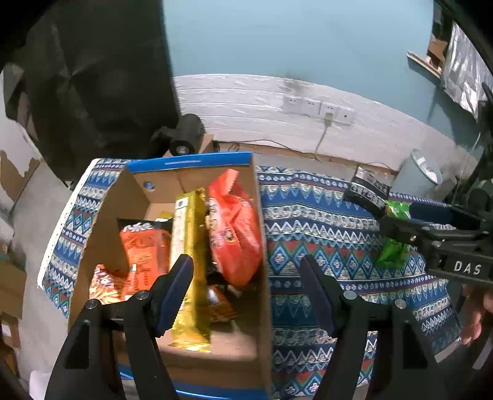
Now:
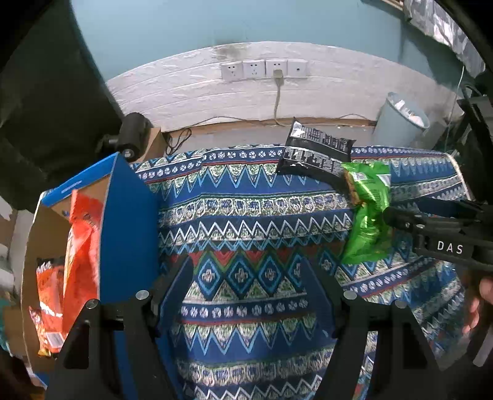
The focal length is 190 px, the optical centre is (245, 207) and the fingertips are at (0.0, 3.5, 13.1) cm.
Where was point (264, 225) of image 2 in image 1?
[334, 231]
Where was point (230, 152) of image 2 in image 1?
[314, 177]
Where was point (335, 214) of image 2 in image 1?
[374, 233]
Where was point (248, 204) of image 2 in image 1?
[325, 215]
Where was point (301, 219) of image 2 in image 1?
[355, 232]
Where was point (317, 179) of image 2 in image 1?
[365, 208]
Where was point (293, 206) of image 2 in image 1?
[350, 223]
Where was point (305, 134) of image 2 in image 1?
[365, 177]
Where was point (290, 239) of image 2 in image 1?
[348, 243]
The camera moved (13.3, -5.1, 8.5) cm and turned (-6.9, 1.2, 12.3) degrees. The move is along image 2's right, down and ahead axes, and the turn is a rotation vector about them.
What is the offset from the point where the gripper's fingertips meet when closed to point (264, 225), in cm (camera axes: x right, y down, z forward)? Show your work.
In image 1: (334, 231)
Lens distortion: too large to triangulate
Estimated depth ~ 23.4 cm
Right of the camera = (x - centre x) * depth / focal length = (264 - 245) * 23.4 / 190 = 2.3 cm
Down from the camera = (y - centre y) * depth / focal length = (225 - 207) * 23.4 / 190 = 2.2 cm
Offset = (right, down, depth) - fingertips = (2.3, 2.2, 23.4) - (0.0, 3.5, 13.1) = (2.3, -1.3, 10.3) cm
If I closed now, would that point be between the fingertips? no
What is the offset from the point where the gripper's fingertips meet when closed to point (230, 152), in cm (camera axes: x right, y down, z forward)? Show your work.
In image 1: (314, 177)
Lens distortion: too large to triangulate
Estimated depth ~ 26.7 cm
Right of the camera ~ -2.2 cm
Down from the camera ~ -7.9 cm
Offset = (right, down, depth) - fingertips = (-2.2, -7.9, 26.7) - (0.0, 3.5, 13.1) = (-2.2, -11.4, 13.6) cm
If I closed now, would that point be between the fingertips? no
